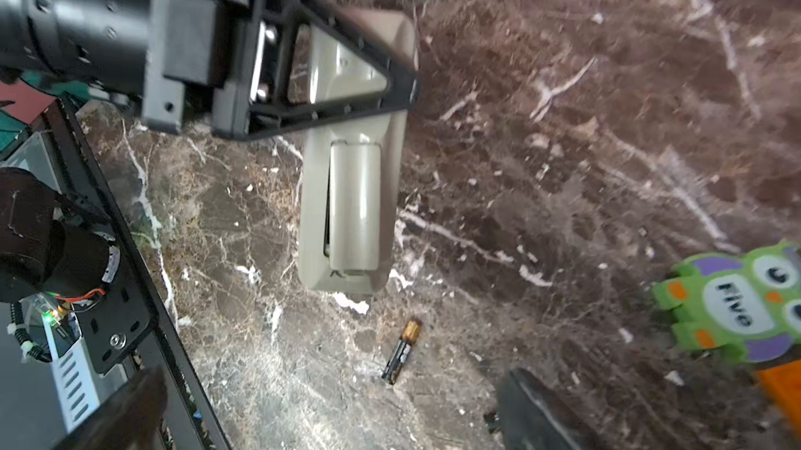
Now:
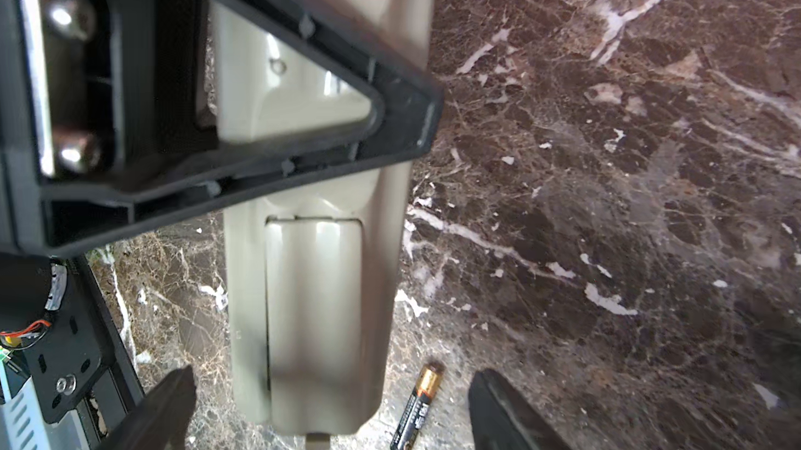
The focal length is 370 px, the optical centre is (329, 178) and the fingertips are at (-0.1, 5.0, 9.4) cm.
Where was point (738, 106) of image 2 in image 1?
[619, 154]
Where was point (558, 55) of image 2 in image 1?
[509, 113]
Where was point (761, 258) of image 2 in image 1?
[627, 250]
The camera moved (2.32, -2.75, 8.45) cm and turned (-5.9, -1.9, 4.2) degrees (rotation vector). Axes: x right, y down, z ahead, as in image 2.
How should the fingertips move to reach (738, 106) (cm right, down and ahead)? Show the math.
Same point in image 1: (619, 154)
Lens distortion: small
With the camera's turn undone = (619, 154) rotated by (5.9, 1.9, -4.2) degrees = (640, 91)
Shift in x = 640 - 738 = -98 px
Pixels from centre = 640 - 329 = 311 px
Depth = (focal length · move right - pixels from centre · move ahead) / shift = (370 · 2.32 - 311 · 8.45) / (-98) = (858.4 - 2627.95) / (-98) = -1769.55 / (-98) = 18.1 cm
Right of the camera ≈ 20.1 cm
Down from the camera ≈ -3.4 cm
Offset = (right, down, depth) - fingertips = (20.1, -3.4, 18.1) - (-0.1, 5.0, 9.4) = (20.2, -8.4, 8.7) cm
Would the fingertips close on that exact spot? no
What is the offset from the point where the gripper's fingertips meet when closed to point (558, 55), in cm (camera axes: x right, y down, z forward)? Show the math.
Same point in image 1: (509, 113)
Lens distortion: small
With the camera's turn undone = (509, 113) rotated by (5.9, 1.9, -4.2) degrees = (522, 57)
Shift in x = 522 - 558 = -36 px
Pixels from centre = 522 - 329 = 193 px
Depth = (focal length · move right - pixels from centre · move ahead) / shift = (370 · 2.32 - 193 · 8.45) / (-36) = (858.4 - 1630.85) / (-36) = -772.45 / (-36) = 21.5 cm
Right of the camera ≈ 13.4 cm
Down from the camera ≈ -6.7 cm
Offset = (right, down, depth) - fingertips = (13.4, -6.7, 21.5) - (-0.1, 5.0, 9.4) = (13.5, -11.7, 12.1) cm
Would the fingertips close on that exact spot? no
